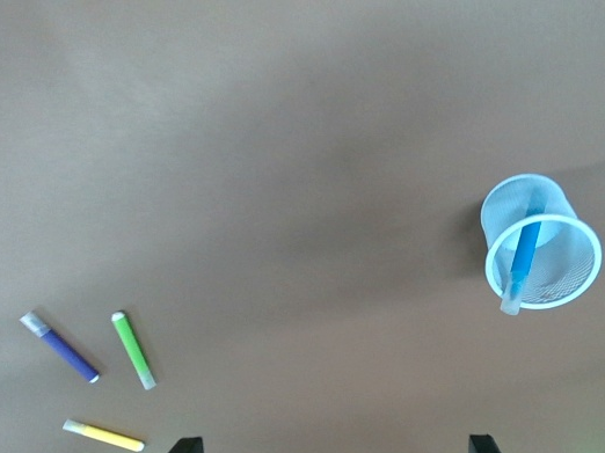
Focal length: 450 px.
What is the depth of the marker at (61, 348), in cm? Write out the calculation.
Actual size ≈ 13.1 cm
Endpoints: (25, 315), (96, 379)
Size in the image = √((96 - 25)² + (379 - 315)²) = 96 px
Distance = focal length × actual size / size in the image = 450 × 13.1 / 96 = 61.4 cm
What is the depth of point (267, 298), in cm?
54.4
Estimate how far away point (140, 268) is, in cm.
54.8
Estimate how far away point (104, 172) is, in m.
0.485
